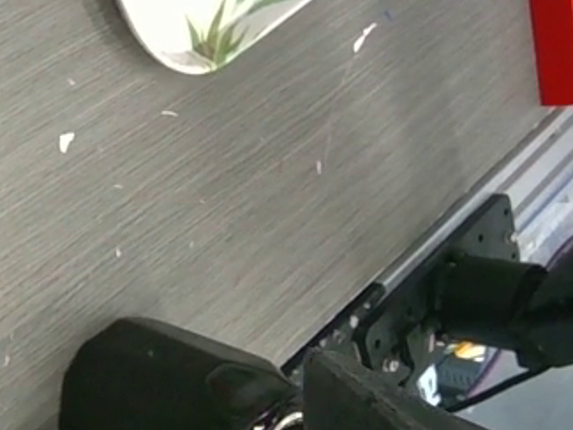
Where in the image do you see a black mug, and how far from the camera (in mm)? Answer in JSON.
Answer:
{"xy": [178, 418], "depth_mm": 310}

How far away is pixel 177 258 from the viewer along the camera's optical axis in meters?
0.403

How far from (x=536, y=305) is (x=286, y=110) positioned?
20.3 centimetres

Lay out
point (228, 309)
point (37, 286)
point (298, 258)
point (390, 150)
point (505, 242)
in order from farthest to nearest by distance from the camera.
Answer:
1. point (505, 242)
2. point (390, 150)
3. point (298, 258)
4. point (228, 309)
5. point (37, 286)

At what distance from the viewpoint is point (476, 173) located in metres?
0.627

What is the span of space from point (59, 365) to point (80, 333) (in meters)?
0.019

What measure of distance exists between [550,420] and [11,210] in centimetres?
59.9

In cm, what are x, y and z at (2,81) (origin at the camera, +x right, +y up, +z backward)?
(-12.2, 5.9, -31.7)

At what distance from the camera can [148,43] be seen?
0.361m

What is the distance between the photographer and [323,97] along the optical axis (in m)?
0.484

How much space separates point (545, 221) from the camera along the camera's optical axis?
71.5cm

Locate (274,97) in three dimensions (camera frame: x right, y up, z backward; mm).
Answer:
(-9, 66, -450)

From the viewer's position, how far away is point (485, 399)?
2.044 feet

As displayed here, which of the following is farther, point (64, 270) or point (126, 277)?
point (126, 277)

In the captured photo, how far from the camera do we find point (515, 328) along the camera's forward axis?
0.533 m

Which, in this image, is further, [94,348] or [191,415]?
[94,348]

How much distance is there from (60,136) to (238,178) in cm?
12.0

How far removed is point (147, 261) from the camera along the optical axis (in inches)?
15.25
